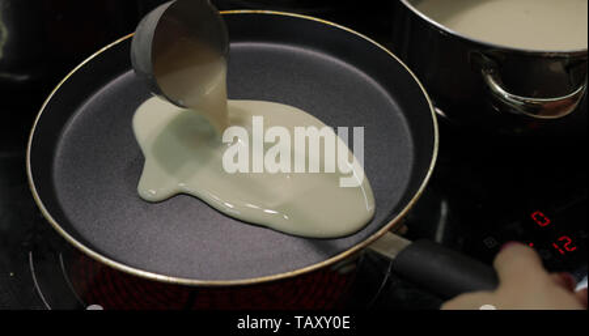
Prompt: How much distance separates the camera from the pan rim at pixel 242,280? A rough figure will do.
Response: 516 mm.

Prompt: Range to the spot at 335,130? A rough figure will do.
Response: 623 mm.

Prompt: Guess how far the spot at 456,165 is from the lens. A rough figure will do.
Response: 614 mm.

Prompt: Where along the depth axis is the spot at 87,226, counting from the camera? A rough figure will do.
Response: 573 mm.

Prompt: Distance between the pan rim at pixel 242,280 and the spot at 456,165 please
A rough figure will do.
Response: 186 mm.

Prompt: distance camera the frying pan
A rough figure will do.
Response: 572 mm.

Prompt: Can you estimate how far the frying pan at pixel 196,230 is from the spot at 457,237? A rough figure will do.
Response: 169 mm.

